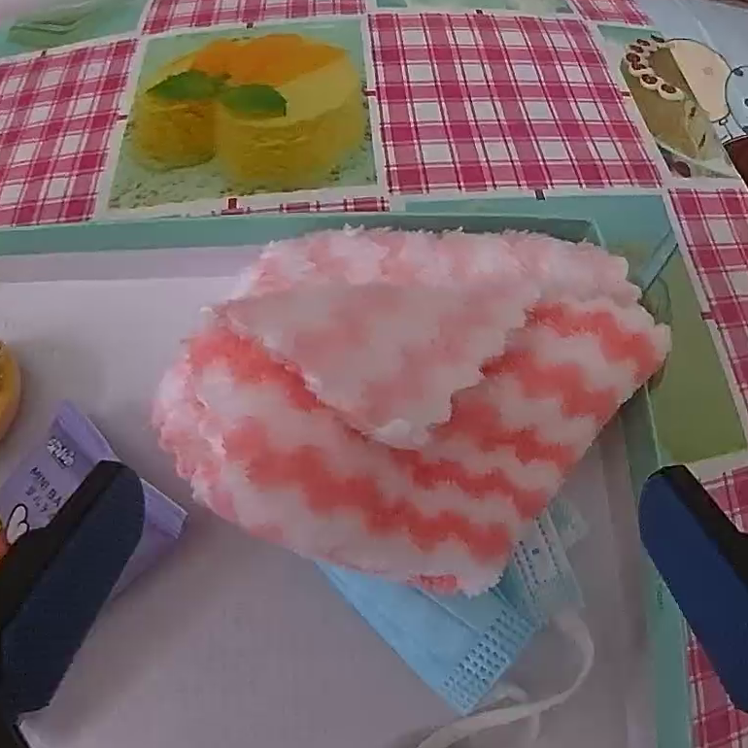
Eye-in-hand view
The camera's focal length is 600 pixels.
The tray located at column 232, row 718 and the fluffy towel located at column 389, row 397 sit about 11.0cm from each other.
